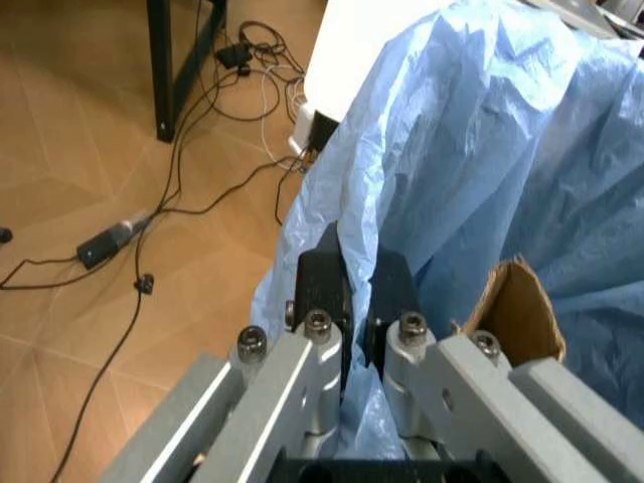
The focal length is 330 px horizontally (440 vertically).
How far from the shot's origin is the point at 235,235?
112.0 centimetres

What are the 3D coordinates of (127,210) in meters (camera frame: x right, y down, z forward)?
(-0.625, -0.074, 1.041)

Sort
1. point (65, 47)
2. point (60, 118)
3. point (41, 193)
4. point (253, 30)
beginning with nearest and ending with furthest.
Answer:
point (41, 193) < point (60, 118) < point (65, 47) < point (253, 30)

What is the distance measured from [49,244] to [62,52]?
0.70 m

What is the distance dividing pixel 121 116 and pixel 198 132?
277 mm

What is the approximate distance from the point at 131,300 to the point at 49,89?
74.4cm

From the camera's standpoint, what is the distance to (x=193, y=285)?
996mm

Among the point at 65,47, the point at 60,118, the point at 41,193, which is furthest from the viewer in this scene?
the point at 65,47

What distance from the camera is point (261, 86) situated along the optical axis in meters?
1.53

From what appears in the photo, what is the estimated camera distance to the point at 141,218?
3.382 ft

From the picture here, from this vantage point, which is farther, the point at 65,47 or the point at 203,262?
the point at 65,47

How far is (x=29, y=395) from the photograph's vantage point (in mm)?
756

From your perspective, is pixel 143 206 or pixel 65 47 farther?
pixel 65 47

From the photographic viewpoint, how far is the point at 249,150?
1.32 metres

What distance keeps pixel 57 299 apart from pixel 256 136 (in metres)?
0.80

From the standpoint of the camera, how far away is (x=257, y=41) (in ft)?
5.51

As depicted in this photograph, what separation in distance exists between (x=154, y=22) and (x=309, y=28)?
1140 millimetres

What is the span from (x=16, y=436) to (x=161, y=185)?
633 millimetres

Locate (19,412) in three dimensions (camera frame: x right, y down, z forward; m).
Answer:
(-0.691, 0.293, 0.737)

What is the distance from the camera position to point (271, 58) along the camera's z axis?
1.65m

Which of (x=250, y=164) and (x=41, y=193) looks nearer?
(x=41, y=193)

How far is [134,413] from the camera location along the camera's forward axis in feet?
2.63

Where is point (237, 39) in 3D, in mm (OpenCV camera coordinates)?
(-422, -765, 1640)
